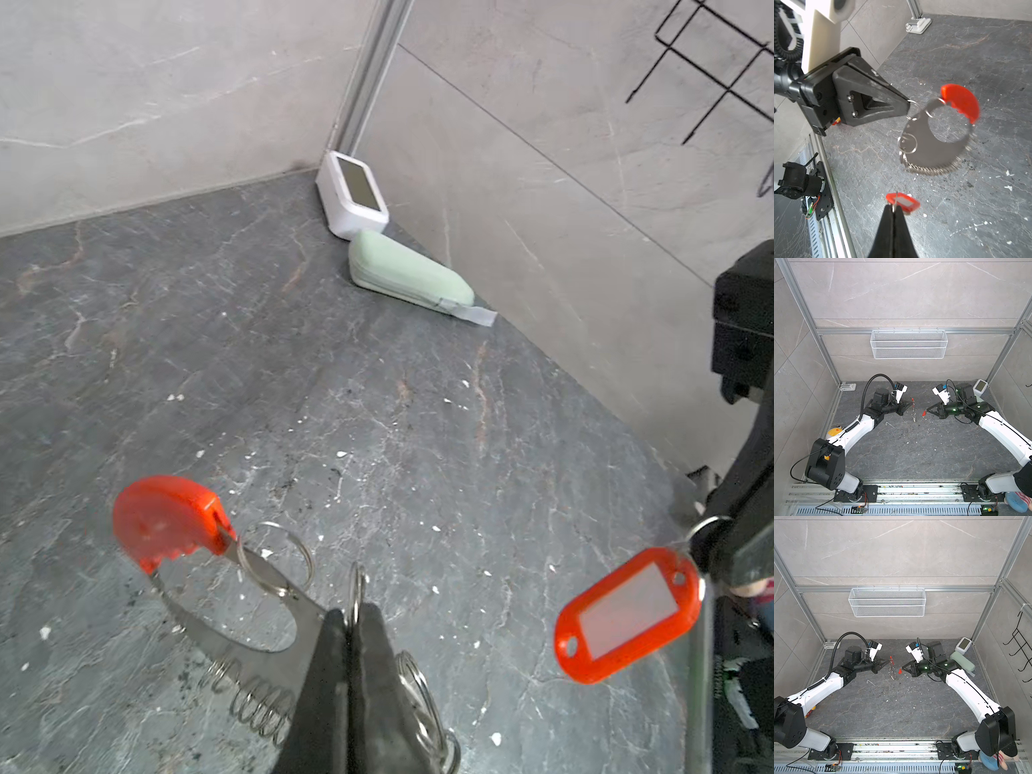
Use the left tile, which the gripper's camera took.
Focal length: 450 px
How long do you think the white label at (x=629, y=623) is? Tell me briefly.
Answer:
The longest measurement of the white label at (x=629, y=623) is around 0.025 m.
